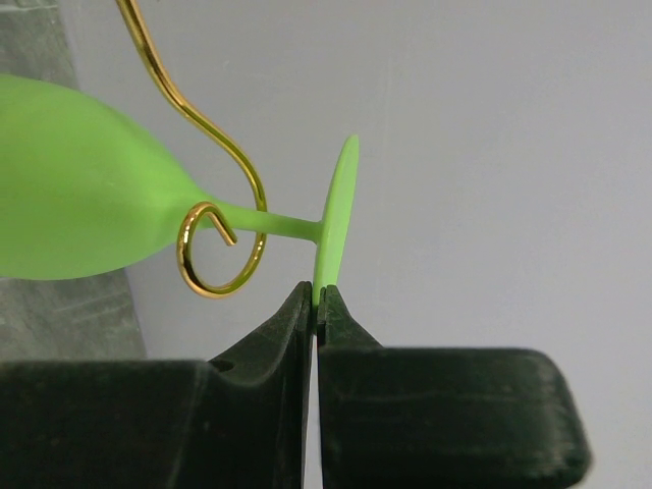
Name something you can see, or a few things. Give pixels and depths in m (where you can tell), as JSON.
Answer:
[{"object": "gold scroll curl", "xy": [219, 256], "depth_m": 0.411}, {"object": "glass", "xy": [71, 187]}]

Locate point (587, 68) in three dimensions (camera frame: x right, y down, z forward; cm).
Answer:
(16.2, -11.0, 25.3)

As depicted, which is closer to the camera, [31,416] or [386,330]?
[31,416]

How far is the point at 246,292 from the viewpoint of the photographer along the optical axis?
41.8cm

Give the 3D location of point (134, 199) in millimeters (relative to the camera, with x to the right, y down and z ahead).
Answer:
(-71, -15, 142)

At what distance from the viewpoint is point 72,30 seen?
0.36 metres

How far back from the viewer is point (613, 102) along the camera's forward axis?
255 millimetres

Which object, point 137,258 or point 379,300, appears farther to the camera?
point 379,300

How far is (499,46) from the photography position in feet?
0.86

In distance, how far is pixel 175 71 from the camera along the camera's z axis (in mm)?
343

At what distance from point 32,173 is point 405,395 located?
148 millimetres

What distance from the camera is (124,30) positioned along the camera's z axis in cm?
34.2

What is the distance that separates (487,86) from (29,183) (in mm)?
267

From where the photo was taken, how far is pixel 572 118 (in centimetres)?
26.6

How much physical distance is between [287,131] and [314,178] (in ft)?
0.15

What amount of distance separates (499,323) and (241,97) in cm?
29.0

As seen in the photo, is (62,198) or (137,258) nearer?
(62,198)

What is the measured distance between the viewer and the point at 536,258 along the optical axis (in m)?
0.31
